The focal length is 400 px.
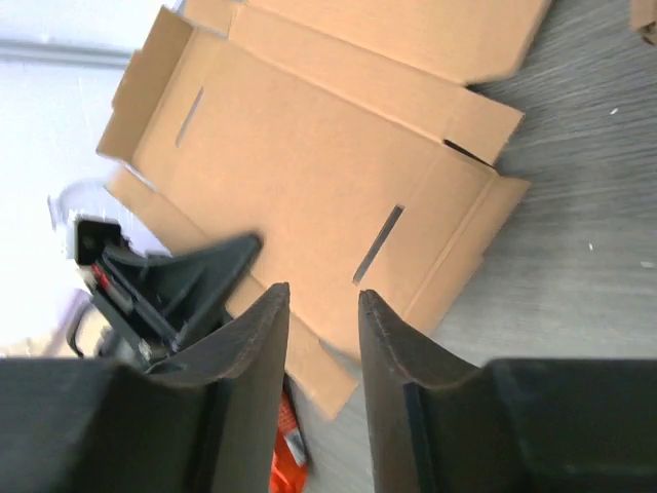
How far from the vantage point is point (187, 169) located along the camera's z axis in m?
0.305

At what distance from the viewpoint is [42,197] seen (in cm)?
65.0

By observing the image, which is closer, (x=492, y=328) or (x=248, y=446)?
(x=248, y=446)

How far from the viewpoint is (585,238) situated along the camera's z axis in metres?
0.179

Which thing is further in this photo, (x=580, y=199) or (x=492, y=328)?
(x=492, y=328)

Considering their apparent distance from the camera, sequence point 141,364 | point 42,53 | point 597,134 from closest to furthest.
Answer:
1. point 597,134
2. point 141,364
3. point 42,53

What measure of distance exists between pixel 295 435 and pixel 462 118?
37.9 centimetres

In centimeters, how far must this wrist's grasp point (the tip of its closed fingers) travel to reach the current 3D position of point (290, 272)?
10.2

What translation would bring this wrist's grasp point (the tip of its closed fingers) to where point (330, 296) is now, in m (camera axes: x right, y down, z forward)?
(0.003, 0.011, 0.083)

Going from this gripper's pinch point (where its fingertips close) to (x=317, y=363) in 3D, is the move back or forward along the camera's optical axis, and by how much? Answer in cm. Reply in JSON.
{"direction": "forward", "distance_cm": 7.5}

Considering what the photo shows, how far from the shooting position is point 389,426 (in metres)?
0.063

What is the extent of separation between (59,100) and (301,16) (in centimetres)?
59.3

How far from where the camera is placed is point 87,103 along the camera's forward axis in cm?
68.4

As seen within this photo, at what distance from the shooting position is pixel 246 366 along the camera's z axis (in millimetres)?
75

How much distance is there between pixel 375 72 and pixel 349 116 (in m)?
0.029

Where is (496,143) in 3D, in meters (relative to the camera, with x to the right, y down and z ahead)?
(0.080, -0.049, 0.192)

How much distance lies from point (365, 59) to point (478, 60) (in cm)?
6.8

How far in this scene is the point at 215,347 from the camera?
0.284 ft

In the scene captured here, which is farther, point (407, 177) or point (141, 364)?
point (141, 364)

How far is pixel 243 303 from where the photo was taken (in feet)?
0.855

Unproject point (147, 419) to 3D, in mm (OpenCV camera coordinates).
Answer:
(-18, 17, 38)

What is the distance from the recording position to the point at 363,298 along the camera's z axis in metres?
0.130

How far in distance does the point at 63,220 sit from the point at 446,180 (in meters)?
0.378

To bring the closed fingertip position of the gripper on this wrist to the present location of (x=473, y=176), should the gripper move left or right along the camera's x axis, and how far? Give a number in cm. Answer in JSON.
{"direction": "right", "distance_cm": 7.4}

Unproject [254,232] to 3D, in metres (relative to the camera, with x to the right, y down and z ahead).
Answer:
(-0.050, -0.009, 0.267)

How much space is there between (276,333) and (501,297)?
0.154 meters

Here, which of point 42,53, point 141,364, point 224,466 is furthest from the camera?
point 42,53
